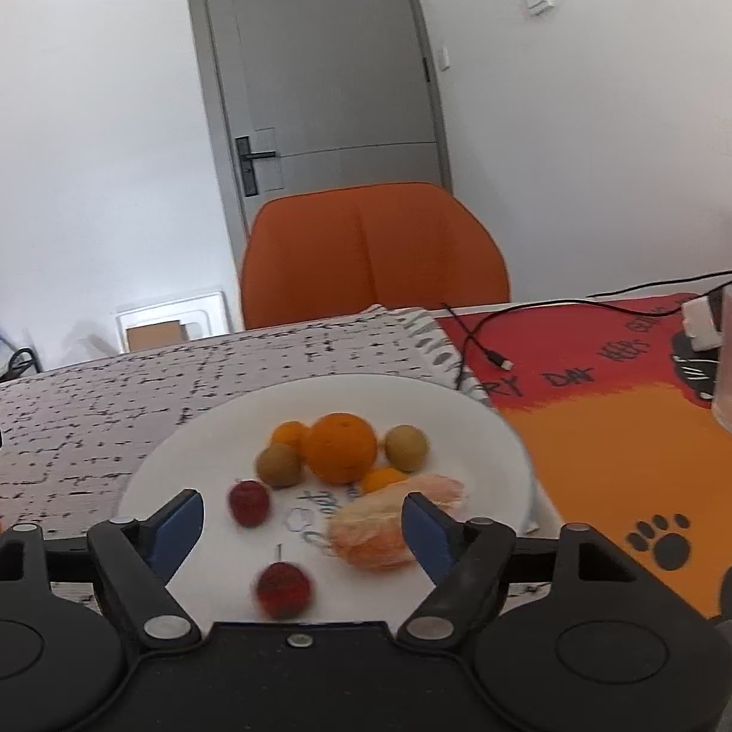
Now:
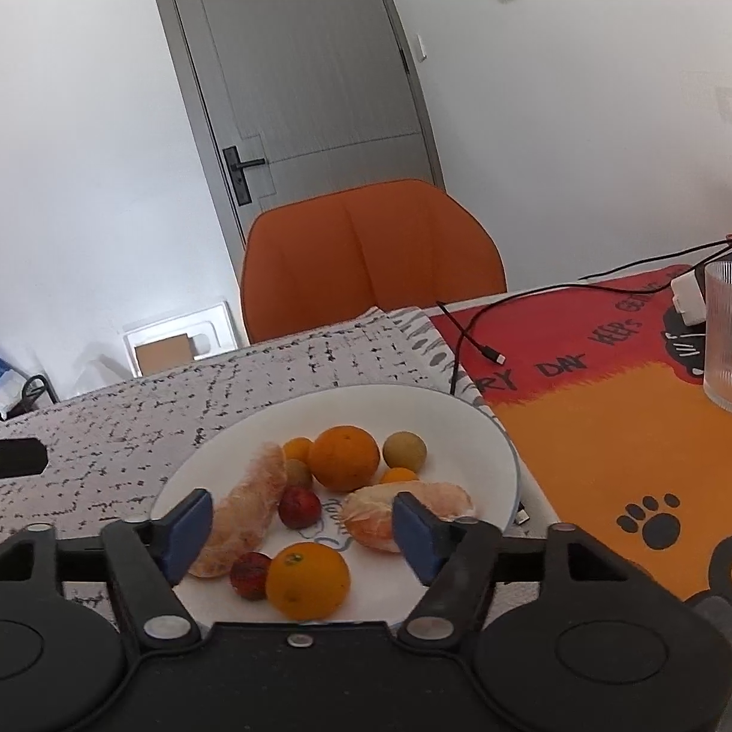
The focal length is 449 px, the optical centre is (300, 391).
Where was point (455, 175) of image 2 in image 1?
[465, 187]
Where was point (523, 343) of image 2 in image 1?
[530, 351]
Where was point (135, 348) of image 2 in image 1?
[126, 330]
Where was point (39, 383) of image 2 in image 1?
[26, 357]
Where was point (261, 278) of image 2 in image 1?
[262, 266]
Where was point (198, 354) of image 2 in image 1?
[189, 338]
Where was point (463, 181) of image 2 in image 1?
[473, 194]
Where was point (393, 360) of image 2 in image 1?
[395, 356]
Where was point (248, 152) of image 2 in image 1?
[260, 144]
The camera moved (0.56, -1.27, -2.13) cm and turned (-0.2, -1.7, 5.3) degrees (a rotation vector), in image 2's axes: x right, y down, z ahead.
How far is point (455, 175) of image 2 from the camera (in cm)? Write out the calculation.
Same point in image 1: (465, 187)
Lens distortion: too large to triangulate
Depth by eye: about 142.2 cm
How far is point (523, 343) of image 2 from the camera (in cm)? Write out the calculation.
Same point in image 1: (530, 351)
Lens distortion: too large to triangulate
Depth by eye: about 40.1 cm
